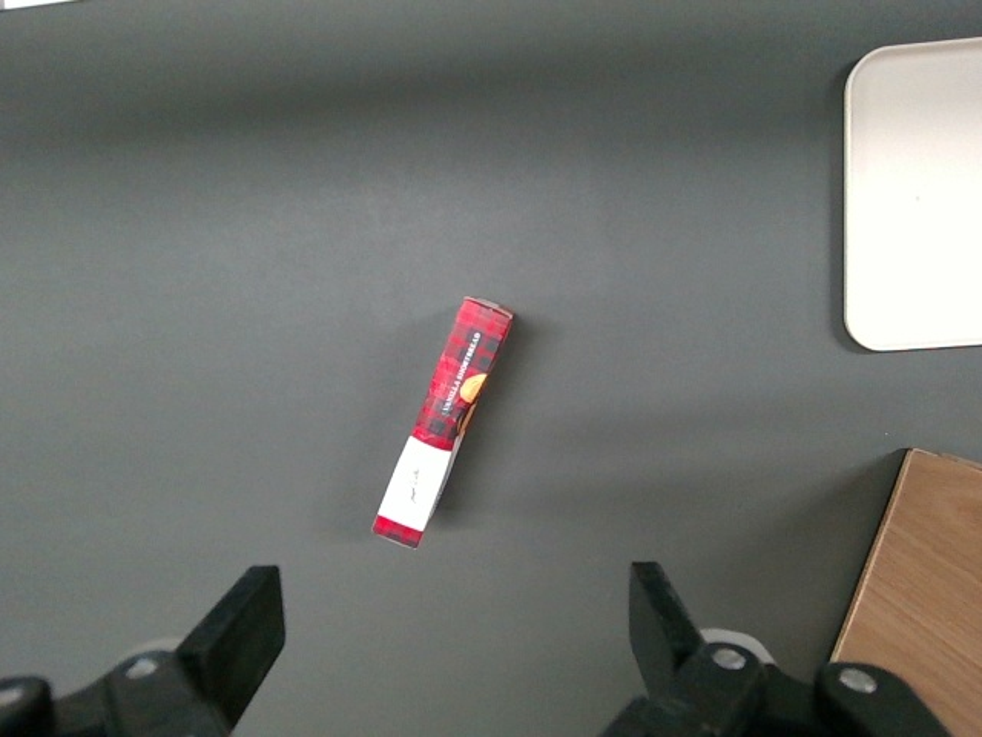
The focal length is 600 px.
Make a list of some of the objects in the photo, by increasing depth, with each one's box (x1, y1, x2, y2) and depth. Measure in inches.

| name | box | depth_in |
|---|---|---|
| red plaid box | [373, 298, 514, 548] | 19.5 |
| white plastic tray | [845, 38, 982, 350] | 20.4 |

